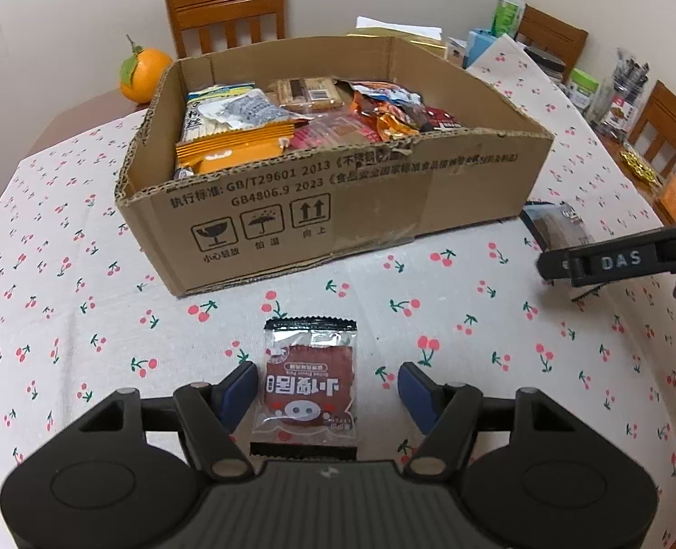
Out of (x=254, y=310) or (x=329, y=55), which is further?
(x=329, y=55)

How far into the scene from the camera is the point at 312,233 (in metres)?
0.17

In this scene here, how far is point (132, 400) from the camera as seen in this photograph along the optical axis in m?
0.08

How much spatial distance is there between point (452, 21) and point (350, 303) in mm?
1429

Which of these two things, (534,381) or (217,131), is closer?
(534,381)

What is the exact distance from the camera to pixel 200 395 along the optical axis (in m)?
0.09

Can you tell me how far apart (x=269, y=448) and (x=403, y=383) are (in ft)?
0.20

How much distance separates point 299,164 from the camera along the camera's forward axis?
0.448 ft

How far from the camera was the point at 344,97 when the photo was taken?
0.907 feet

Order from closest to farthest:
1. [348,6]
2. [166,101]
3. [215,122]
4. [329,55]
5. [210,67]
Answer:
[166,101] < [215,122] < [210,67] < [329,55] < [348,6]

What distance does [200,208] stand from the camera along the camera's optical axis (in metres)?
0.14

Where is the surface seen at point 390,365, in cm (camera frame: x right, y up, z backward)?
(2.7, -4.6, -16.3)

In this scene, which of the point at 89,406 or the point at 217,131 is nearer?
the point at 89,406

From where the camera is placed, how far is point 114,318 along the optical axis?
172 mm

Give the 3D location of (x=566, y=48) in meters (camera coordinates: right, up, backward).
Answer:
(0.868, 0.865, -0.831)

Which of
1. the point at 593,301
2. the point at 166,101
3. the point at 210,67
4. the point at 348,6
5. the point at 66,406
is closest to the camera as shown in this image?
the point at 66,406

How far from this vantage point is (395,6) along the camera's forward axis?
0.95m

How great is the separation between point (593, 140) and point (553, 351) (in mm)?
341

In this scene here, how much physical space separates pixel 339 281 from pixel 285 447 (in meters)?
0.10

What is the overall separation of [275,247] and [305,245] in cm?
1.6

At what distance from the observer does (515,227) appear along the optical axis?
0.742 ft

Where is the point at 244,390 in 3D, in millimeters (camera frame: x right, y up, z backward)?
(-36, -45, -122)

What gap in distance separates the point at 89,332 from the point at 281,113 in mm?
197
